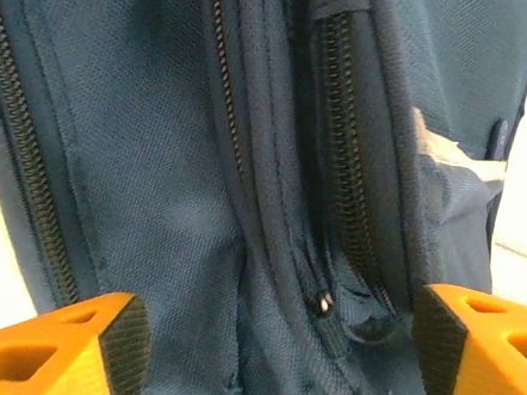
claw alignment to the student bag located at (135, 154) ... 36 millimeters to the left, 16 millimeters up
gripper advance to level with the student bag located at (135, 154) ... 35 millimeters
